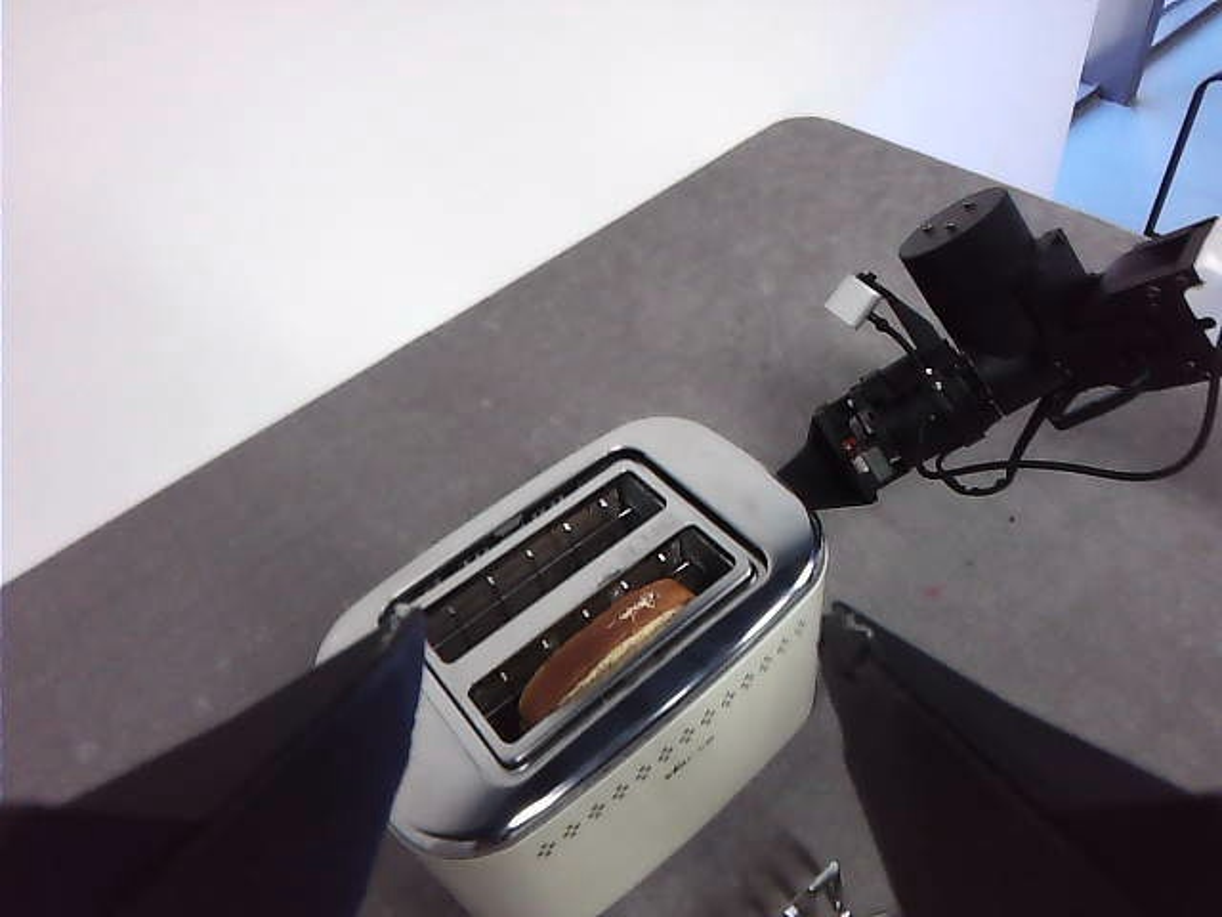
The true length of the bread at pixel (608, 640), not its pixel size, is 10 cm.
